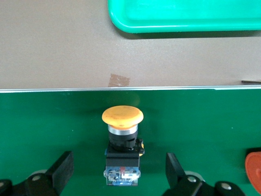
The camera sees the yellow-orange button at (x=122, y=143) at a depth of 0.146 meters.
Measured from the camera, the closer of the spot at pixel (x=225, y=99) and the spot at pixel (x=73, y=88) is the spot at pixel (x=225, y=99).
The distance from the camera to the spot at pixel (x=21, y=14) is 0.214 meters.
